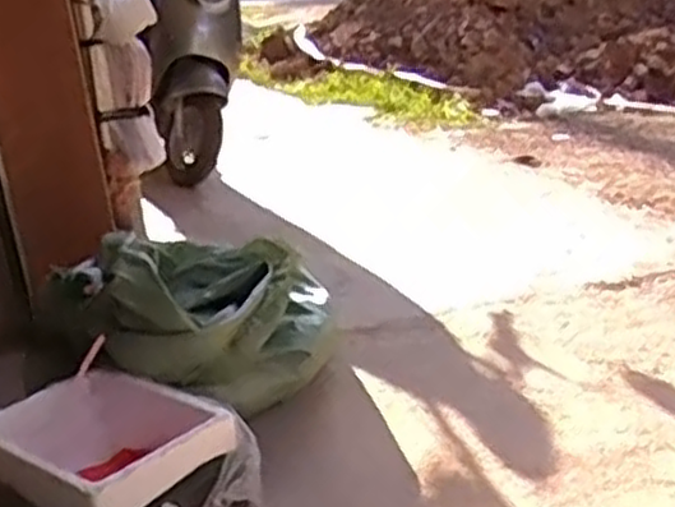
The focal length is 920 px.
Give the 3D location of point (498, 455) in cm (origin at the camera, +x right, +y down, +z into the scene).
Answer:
(28.3, 35.5, 159.5)

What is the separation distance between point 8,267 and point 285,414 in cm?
74.6

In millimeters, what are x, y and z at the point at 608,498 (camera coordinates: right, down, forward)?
(427, 387, 1425)

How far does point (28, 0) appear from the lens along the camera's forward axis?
6.340ft

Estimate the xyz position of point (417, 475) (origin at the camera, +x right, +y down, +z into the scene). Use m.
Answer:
(0.134, 0.369, 1.509)

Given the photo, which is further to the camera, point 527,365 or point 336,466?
point 527,365

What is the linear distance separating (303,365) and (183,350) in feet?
0.90

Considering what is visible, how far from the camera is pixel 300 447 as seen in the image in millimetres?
1522

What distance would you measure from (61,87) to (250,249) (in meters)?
0.55

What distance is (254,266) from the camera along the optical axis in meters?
1.75

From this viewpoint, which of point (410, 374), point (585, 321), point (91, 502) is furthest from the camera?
point (585, 321)

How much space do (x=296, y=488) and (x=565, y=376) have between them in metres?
0.70

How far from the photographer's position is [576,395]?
5.799ft

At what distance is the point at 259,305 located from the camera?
1.60 meters

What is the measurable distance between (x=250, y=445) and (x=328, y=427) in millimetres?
305

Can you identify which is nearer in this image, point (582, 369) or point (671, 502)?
point (671, 502)

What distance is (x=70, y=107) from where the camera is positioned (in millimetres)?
2040

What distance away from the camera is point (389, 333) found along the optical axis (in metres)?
2.05

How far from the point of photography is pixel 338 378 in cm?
182.2

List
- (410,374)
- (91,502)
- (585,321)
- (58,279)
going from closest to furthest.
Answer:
(91,502) < (58,279) < (410,374) < (585,321)

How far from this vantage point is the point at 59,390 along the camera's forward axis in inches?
57.45

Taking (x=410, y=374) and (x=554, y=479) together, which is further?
(x=410, y=374)

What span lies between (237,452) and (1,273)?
0.92 meters
